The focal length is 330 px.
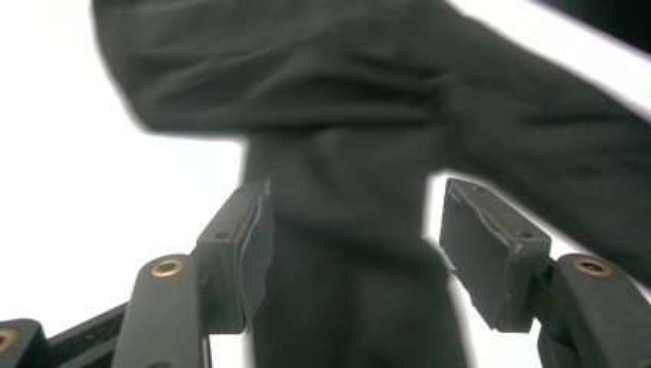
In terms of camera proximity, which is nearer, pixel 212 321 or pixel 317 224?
pixel 212 321

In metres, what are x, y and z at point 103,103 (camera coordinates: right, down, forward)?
(-0.136, -0.050, 0.203)

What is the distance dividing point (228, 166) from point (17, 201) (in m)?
0.099

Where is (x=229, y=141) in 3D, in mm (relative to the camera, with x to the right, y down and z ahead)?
(-59, -26, 204)

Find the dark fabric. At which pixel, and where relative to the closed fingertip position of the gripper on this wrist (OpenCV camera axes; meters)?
[346, 115], offset (0.005, -0.055, 0.117)

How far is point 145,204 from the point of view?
6.69 inches

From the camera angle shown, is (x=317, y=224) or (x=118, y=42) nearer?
(x=317, y=224)

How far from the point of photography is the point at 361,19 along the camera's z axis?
1.015ft

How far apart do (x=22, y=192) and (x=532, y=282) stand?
8.38 inches

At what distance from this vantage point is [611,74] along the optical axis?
1.132 feet

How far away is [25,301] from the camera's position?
0.135 meters

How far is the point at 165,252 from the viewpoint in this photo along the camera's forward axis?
0.156 meters

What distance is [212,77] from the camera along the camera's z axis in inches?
9.15

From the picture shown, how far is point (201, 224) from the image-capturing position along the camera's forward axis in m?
0.168

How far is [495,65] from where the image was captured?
0.306 meters

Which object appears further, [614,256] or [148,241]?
[614,256]

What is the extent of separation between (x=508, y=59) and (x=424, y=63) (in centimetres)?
9.4

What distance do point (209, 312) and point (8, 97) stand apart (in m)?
0.216
